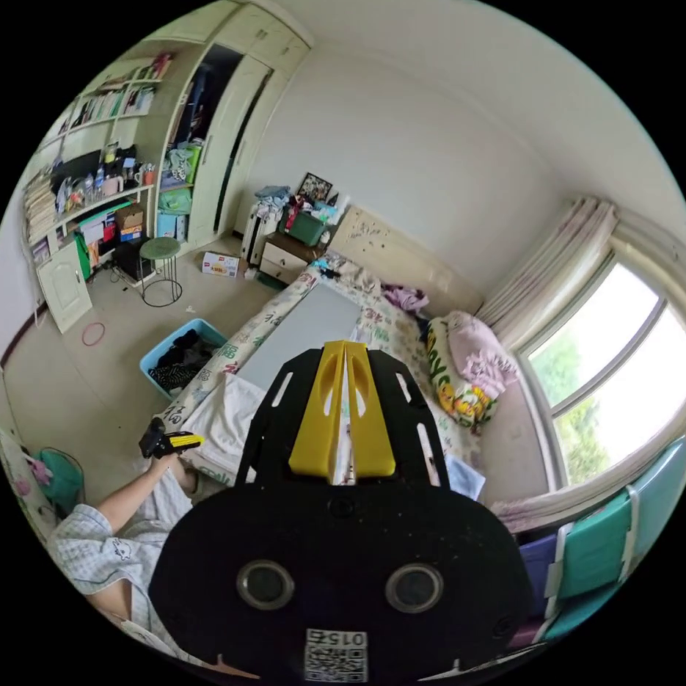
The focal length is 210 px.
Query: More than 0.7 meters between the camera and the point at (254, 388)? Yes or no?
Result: yes
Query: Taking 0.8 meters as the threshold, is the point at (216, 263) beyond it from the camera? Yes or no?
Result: yes
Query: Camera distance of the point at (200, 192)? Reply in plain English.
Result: From where the picture was taken, the point at (200, 192) is about 1.62 meters away.
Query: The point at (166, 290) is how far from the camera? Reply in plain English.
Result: The point at (166, 290) has a depth from the camera of 1.61 meters.
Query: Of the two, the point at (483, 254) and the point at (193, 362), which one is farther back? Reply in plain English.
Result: Of the point at (483, 254) and the point at (193, 362), the camera is farther from the point at (483, 254).
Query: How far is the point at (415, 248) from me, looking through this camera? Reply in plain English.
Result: The depth at the point at (415, 248) is 2.23 meters.
